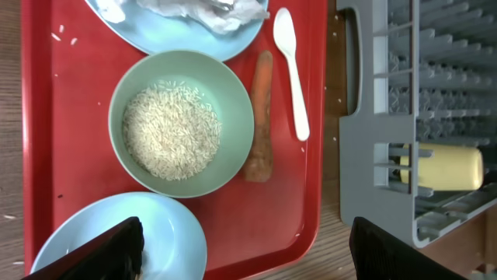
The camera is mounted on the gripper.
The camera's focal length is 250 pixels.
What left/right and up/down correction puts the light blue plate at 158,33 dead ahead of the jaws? left 8.3 cm and up 5.9 cm
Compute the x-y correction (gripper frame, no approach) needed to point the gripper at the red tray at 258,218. right 1.2 cm and down 14.4 cm
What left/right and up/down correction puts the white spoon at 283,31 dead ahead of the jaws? right 4.1 cm and up 5.7 cm
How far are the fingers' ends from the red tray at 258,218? about 21.5 cm
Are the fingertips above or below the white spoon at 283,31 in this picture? below
